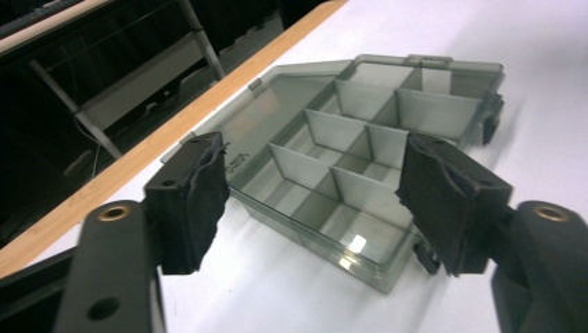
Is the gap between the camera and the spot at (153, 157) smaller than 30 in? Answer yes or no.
yes
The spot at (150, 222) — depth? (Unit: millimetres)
75 mm
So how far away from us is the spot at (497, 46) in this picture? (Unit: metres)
0.328 m
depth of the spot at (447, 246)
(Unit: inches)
3.3 in
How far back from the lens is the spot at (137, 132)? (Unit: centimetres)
185.7 cm
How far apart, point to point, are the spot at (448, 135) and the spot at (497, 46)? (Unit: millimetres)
166 mm
